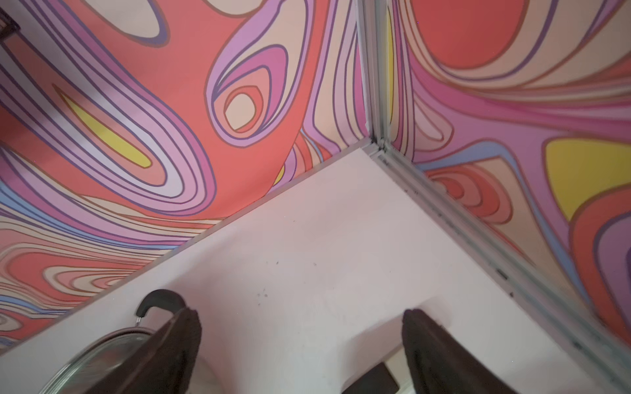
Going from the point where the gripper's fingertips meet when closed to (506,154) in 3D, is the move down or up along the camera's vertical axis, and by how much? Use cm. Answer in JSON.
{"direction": "up", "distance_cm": 9.8}

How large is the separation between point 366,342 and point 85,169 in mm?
521

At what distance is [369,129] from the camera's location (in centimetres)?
55.0

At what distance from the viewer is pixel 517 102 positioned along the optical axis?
230 millimetres

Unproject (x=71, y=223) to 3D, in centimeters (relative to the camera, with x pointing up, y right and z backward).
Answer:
(-4.7, -44.8, -41.9)

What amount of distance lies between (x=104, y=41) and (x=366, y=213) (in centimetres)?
46.6

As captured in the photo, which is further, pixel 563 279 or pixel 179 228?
pixel 179 228

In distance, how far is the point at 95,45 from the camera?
0.985 ft

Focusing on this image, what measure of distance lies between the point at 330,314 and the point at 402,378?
12.1cm

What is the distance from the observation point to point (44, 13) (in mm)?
268

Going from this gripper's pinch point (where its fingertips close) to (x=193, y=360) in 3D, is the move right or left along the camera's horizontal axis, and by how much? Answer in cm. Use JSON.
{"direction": "left", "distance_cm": 4.6}

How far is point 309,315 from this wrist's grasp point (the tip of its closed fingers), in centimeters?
27.2

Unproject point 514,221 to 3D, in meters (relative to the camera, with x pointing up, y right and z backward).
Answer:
(-0.032, 0.286, -0.304)

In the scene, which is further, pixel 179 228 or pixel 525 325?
pixel 179 228

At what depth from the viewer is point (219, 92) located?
1.281ft

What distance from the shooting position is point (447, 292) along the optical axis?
30.9 centimetres

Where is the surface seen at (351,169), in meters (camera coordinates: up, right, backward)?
(0.058, 0.101, -0.501)

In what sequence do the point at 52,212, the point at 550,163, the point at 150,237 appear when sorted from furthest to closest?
the point at 150,237 > the point at 52,212 > the point at 550,163

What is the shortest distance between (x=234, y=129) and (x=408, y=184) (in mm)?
361

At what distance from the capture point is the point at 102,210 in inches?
16.92

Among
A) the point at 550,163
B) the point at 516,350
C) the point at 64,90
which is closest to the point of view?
the point at 550,163

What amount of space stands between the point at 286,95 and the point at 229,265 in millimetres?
334

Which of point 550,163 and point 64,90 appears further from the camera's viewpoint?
point 64,90

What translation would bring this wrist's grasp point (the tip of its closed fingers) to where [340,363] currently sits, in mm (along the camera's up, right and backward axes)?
(-156, 44, -199)

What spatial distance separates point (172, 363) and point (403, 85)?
0.434 metres

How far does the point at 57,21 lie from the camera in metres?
0.276

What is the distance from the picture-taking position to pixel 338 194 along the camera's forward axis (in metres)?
0.467
